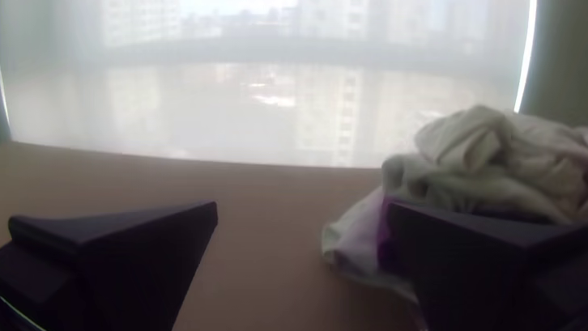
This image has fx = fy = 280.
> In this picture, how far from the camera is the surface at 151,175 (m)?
That's 0.427 m.
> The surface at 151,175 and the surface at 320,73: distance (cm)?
Around 39.9 cm, point to point.
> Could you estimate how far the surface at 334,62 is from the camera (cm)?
The depth is 56.3 cm.
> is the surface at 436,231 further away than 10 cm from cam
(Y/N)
N
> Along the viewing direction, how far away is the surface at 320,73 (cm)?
I'd estimate 57.6 cm.
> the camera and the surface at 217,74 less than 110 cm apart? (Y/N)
Y
